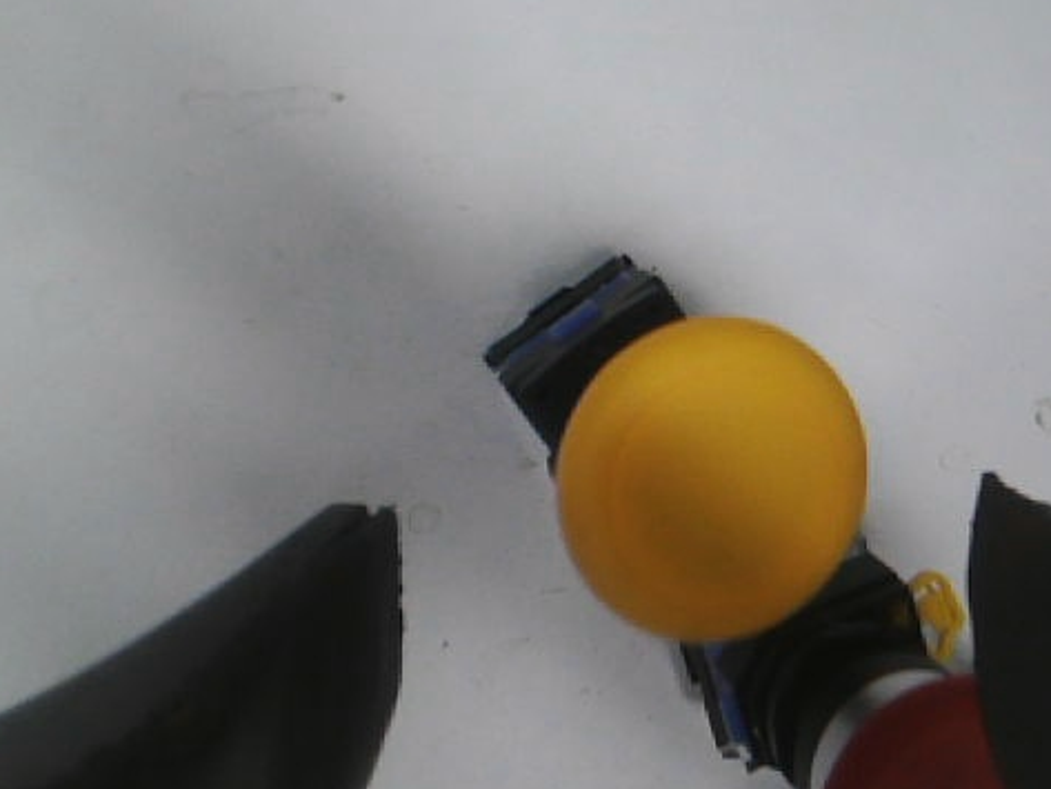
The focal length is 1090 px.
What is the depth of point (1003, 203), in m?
0.221
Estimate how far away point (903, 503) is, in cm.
22.2
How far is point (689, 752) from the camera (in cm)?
21.5
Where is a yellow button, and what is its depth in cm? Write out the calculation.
Location: (714, 470)
Endpoints: (638, 624), (783, 334)
Apparent span = √((783 − 638)² + (624 − 334)²) = 324 px
Physical span ≈ 3.9 cm
Distance = focal length × physical span ÷ apparent span = 1090 × 3.9 ÷ 324 = 13.1 cm
